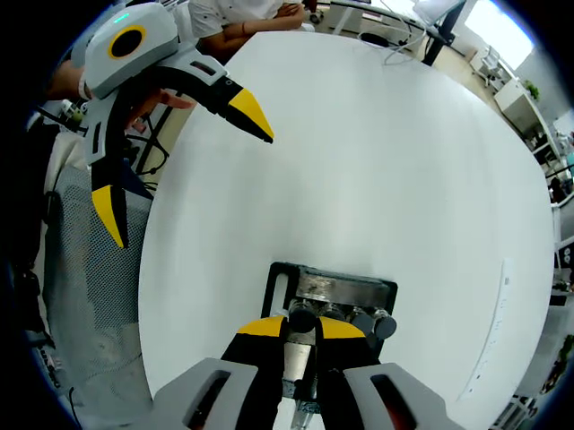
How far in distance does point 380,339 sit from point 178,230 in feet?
0.765

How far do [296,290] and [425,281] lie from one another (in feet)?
0.517

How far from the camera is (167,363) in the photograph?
0.168 m

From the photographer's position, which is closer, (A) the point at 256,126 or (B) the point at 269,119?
(A) the point at 256,126

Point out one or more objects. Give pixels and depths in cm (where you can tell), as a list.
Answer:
- dark vise (345, 287): 14.4 cm
- grey mesh chair (86, 268)
- dark rubber stopper (303, 316): 11.2 cm

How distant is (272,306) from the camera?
179 millimetres

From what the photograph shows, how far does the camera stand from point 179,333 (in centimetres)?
17.6

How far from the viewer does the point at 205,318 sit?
17.9cm

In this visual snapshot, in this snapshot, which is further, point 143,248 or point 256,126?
point 143,248

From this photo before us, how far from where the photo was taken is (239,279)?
18.6 cm

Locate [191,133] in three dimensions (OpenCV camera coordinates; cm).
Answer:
(-14.8, -13.4, 21.9)

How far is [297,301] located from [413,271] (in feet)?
0.455

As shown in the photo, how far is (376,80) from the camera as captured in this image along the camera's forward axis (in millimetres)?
234

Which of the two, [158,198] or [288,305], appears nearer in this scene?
[288,305]

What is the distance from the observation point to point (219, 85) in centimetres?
10.7

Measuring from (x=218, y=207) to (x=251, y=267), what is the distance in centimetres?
7.6

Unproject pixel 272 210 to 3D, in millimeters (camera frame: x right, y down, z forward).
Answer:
(-24, -18, 197)

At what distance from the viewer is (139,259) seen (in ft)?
0.701
